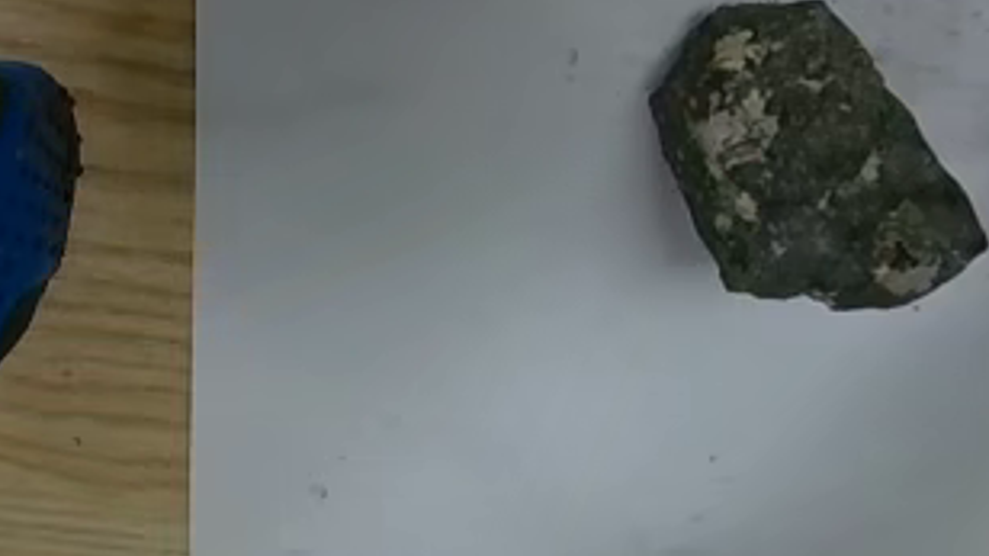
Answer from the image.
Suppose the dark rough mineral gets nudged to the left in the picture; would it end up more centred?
Yes
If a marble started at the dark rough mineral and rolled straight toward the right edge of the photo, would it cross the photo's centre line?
No
